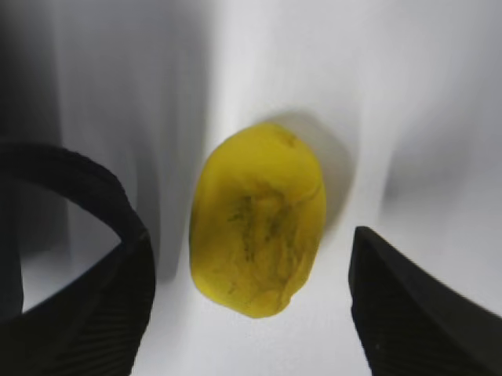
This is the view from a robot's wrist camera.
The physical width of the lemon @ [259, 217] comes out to 4.4 cm.
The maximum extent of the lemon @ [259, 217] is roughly 6.4 cm.
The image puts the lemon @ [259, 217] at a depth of 11.7 cm.
